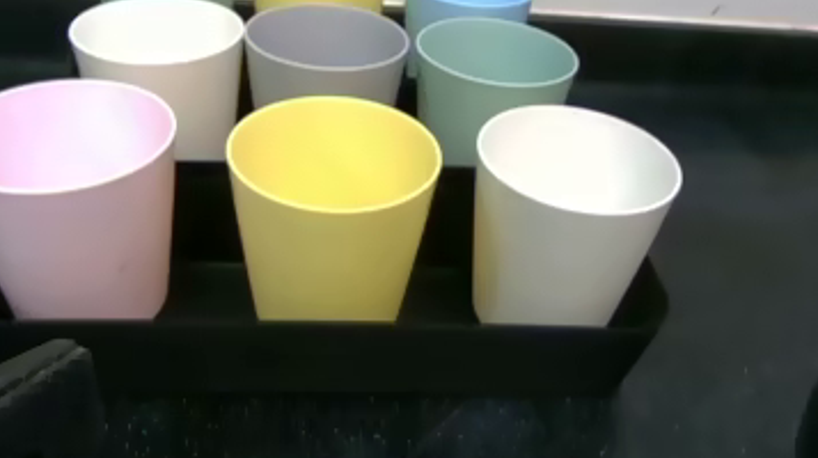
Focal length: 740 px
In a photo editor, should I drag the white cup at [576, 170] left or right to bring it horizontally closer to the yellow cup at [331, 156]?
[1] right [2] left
[2]
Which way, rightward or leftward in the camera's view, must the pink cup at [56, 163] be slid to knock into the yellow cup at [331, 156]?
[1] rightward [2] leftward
[1]
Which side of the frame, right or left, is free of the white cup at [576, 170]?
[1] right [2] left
[2]
